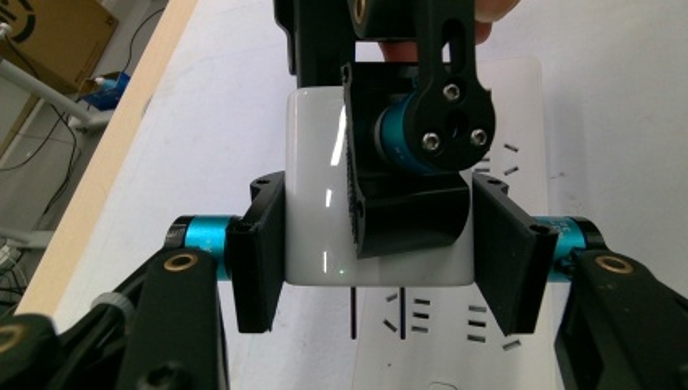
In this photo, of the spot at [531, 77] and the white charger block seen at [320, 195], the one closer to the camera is the white charger block seen at [320, 195].
